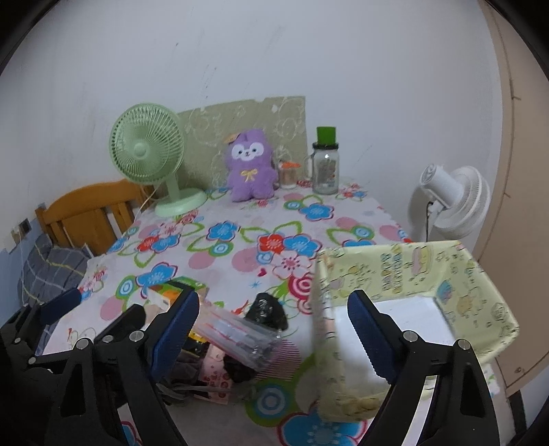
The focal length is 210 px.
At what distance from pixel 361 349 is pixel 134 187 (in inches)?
31.78

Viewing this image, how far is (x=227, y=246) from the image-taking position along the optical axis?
40.3 centimetres

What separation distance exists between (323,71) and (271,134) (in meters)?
0.272

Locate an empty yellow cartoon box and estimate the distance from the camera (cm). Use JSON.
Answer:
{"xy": [405, 270], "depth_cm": 21.3}

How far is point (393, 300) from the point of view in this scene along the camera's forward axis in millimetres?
237

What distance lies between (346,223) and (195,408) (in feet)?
1.391

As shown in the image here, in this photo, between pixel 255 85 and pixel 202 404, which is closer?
pixel 202 404

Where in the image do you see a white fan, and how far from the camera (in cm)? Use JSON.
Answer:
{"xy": [449, 199], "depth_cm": 52.6}

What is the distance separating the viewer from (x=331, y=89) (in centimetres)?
52.9

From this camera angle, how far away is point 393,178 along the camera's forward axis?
2.247 ft

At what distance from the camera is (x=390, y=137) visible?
1.976 feet

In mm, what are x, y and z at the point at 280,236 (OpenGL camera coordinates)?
(15, -3, -417)

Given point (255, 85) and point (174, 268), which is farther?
point (255, 85)

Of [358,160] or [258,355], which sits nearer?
[258,355]

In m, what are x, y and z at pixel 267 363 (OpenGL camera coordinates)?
(-0.004, -0.113, -0.163)

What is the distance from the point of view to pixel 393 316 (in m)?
0.224

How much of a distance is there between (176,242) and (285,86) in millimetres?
543

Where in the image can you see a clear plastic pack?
(236,332)

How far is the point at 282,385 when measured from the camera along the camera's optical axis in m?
0.182

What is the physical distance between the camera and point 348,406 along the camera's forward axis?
8.5 cm
